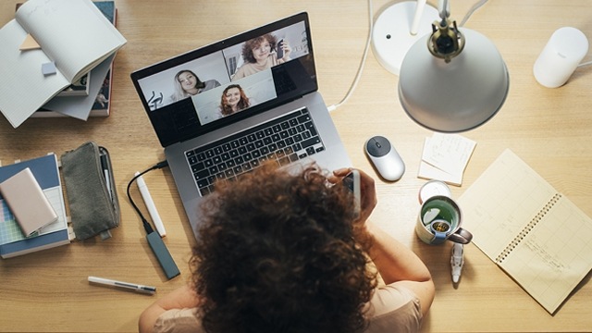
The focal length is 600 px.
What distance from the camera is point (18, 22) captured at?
4.30ft

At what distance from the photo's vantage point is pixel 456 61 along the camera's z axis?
0.85m

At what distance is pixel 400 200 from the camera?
49.3 inches

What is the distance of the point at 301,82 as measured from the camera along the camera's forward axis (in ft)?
4.16

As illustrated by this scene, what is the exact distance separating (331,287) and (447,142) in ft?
1.78

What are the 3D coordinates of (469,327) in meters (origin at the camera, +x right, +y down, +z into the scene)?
(0.33, 0.31, 1.15)

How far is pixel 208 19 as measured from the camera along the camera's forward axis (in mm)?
1394

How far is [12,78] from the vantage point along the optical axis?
1278 mm

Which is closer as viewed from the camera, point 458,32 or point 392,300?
point 458,32

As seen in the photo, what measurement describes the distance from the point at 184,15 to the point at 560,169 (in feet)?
2.94

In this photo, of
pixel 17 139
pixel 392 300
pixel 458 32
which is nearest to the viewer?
pixel 458 32

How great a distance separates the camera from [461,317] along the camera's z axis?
1.16 meters

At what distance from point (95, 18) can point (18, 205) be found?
0.44 meters

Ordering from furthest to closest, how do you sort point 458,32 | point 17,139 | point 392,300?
point 17,139 → point 392,300 → point 458,32

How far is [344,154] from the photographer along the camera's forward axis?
1254mm

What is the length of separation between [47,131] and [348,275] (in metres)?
0.78

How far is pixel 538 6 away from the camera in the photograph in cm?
138

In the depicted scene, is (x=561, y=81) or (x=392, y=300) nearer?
(x=392, y=300)

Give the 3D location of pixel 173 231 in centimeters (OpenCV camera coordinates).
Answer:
(-25, 13, 123)

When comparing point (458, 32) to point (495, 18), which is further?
point (495, 18)

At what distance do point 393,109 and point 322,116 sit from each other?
0.53 ft

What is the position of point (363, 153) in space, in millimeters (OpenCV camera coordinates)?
(143, -29, 1279)

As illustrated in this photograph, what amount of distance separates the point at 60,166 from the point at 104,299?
0.30 meters
